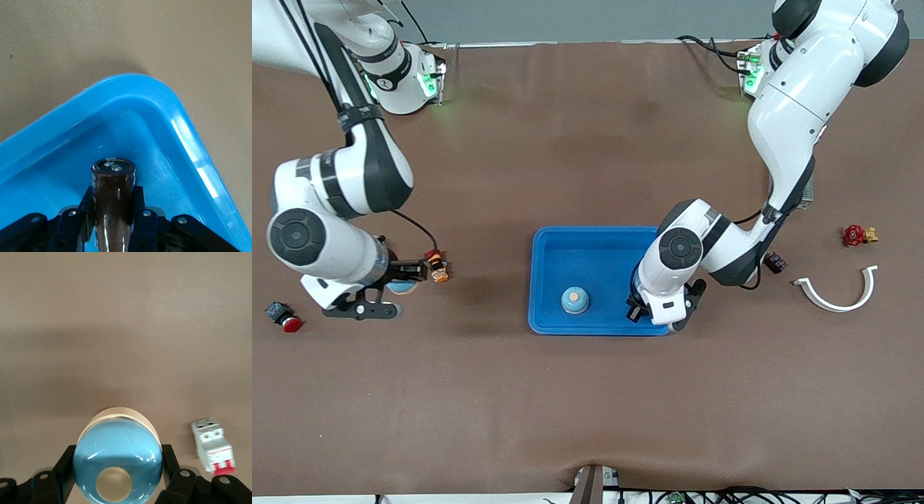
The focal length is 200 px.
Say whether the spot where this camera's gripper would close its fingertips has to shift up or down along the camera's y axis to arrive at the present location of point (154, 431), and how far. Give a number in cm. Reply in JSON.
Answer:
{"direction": "up", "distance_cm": 2.1}

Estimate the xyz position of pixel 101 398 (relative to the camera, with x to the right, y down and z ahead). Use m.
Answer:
(-0.040, 0.033, 0.337)

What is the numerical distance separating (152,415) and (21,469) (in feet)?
0.848

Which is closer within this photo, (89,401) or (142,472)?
(142,472)

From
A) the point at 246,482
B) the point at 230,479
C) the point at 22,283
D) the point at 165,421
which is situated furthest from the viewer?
the point at 246,482

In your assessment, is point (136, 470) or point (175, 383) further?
point (175, 383)

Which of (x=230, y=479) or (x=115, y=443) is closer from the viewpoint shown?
(x=230, y=479)

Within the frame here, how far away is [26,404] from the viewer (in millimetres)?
337

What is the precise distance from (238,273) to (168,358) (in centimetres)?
15.8

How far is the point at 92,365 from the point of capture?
32.2cm

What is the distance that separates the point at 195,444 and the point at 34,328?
13.16 inches

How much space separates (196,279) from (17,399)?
33.4 centimetres

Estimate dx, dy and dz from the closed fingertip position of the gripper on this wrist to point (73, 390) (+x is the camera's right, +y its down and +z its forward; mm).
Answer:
(-79, -40, 169)

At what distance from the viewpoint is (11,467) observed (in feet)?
1.214

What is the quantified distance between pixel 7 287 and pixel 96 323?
0.430ft

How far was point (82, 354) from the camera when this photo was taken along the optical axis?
1.039 ft

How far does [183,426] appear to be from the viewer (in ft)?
1.167

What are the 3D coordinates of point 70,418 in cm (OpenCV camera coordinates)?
(-9.3, 6.9, 34.6)

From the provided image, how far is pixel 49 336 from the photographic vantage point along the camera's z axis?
30.8 centimetres

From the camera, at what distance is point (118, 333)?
0.309 meters

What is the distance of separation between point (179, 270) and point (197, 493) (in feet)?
0.934

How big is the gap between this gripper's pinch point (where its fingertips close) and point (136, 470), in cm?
4.4

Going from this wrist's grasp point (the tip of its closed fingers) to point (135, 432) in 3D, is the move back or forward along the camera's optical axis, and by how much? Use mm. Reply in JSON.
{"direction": "back", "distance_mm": 33}

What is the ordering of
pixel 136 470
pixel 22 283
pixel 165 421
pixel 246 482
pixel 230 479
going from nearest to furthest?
pixel 230 479 < pixel 136 470 < pixel 22 283 < pixel 165 421 < pixel 246 482

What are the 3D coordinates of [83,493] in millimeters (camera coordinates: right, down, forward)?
(-27, 75, 131)

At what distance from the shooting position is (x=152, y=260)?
0.927 feet

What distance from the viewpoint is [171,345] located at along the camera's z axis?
0.316m
